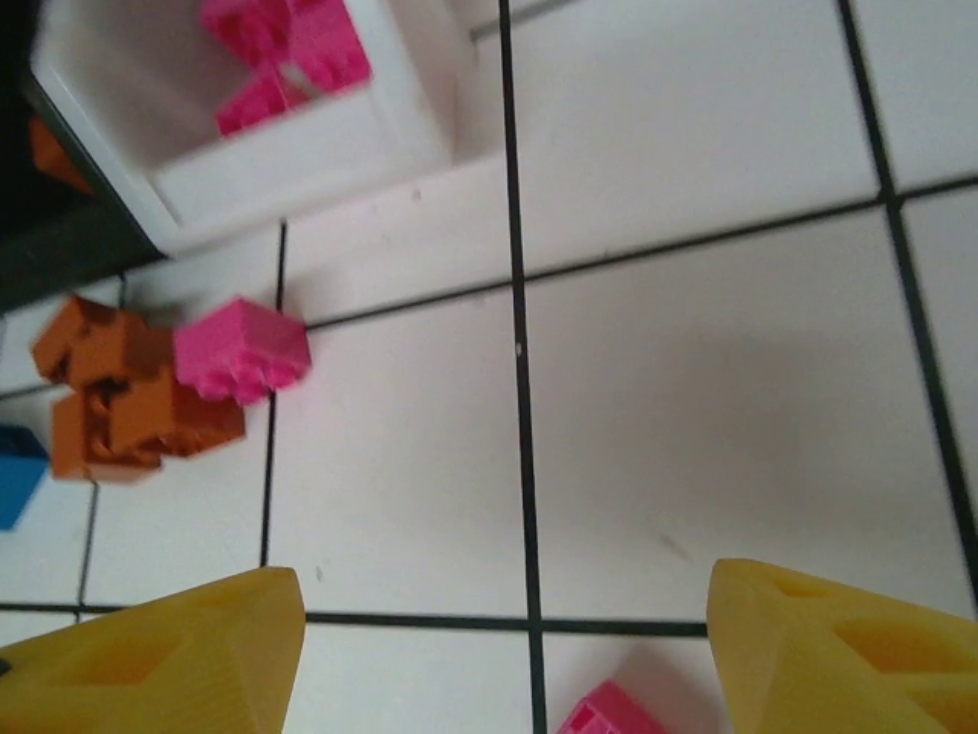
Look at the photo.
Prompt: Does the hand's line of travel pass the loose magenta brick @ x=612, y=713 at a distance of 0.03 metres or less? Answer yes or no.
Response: no

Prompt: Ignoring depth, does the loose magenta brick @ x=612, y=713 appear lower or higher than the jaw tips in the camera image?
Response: lower

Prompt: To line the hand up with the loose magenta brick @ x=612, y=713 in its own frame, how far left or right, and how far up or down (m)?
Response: right by 0.025 metres / down by 0.055 metres

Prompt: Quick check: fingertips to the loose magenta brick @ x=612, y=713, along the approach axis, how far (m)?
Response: 0.018 metres

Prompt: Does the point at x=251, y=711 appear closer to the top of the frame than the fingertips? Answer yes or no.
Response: no

